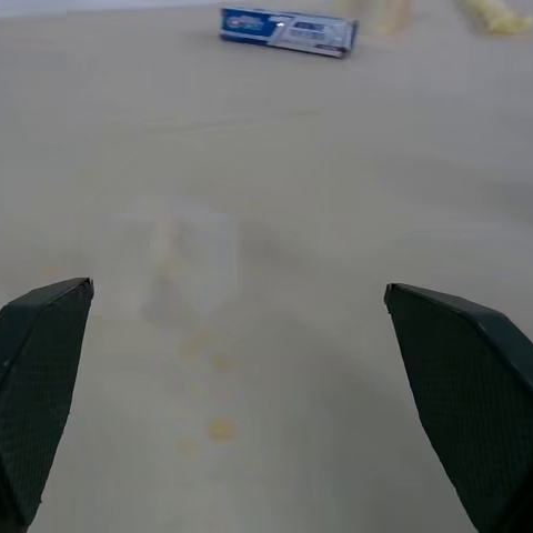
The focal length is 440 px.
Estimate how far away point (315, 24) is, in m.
0.41
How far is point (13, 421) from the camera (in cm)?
6.3
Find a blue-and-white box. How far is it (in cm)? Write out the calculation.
Pixel: (289, 30)
Edges: (221, 20), (355, 40)
Apparent size = √((355 - 221)² + (40 - 20)²) = 135 px
True size ≈ 13.3 cm
Distance from the camera = focal length × true size / apparent size = 440 × 13.3 / 135 = 43.3 cm
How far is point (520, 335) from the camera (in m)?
0.07
